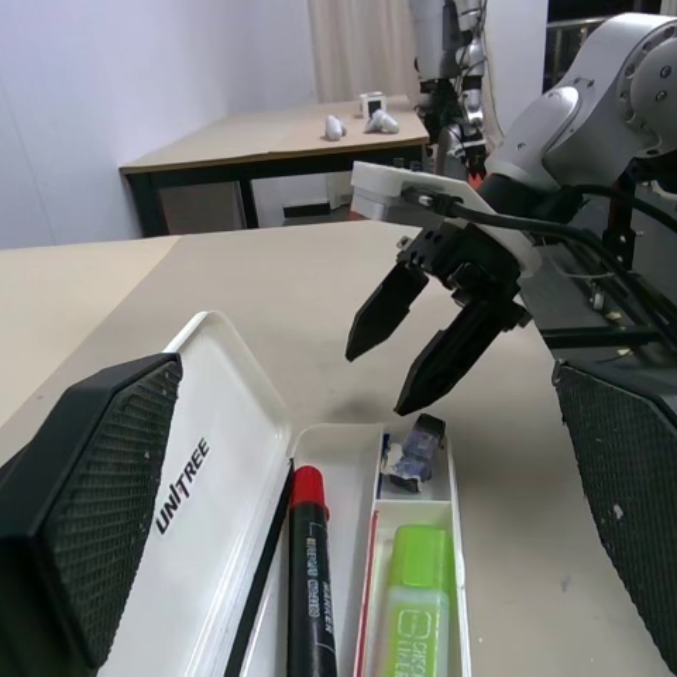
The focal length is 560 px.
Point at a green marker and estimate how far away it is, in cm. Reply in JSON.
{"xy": [421, 574], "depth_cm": 23.0}
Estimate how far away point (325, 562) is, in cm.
23.8
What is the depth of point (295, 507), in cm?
26.3
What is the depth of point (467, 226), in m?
0.272
